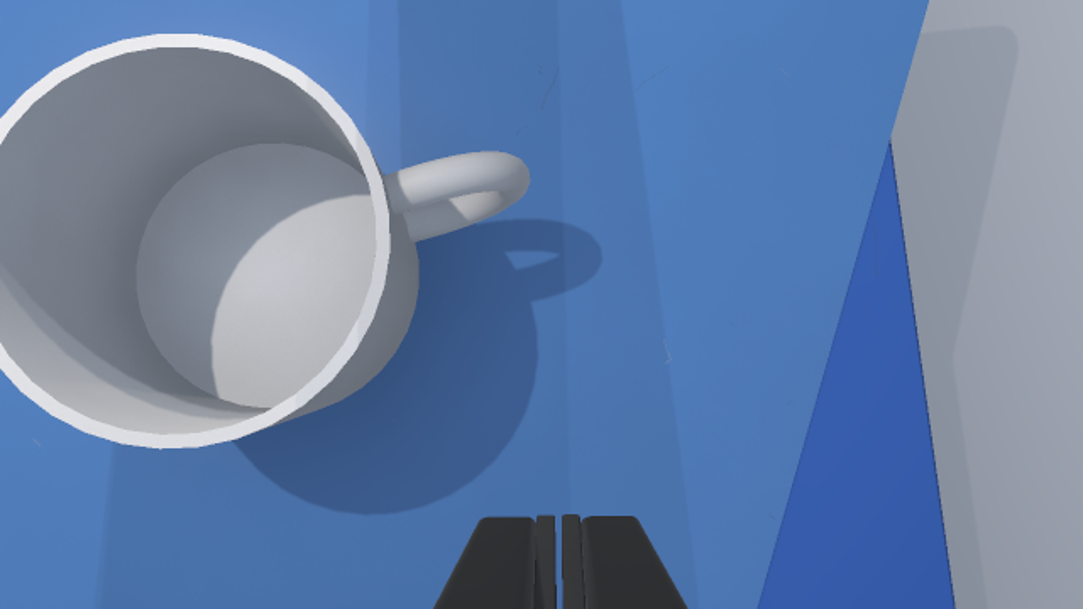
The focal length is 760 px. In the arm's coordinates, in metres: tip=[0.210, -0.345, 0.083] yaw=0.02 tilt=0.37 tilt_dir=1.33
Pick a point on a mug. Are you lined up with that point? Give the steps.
Mug: at (208, 241)
Where the gripper would land: (512, 432)
Gap right in the image: about -0.096 m
Gap up in the image: about 0.063 m
Image right, in the arm's axes = (cos(yaw), sin(yaw)) = (cos(0.02), sin(0.02)) = (1.000, 0.020)
Image up, in the arm's axes = (-sin(yaw), cos(yaw)) = (-0.020, 1.000)
Move = gap right * image right + gap up * image up = -0.096 * (1.000, 0.020) + 0.063 * (-0.020, 1.000) = (-0.097, 0.061) m
Target = tip + move = (0.210, -0.345) + (-0.097, 0.061) = (0.113, -0.284) m
Distance to move = sqrt((-0.097)^2 + 0.061^2) = 0.115 m
Lined up (within 0.02 m)? 0.115 >= 0.02, so no
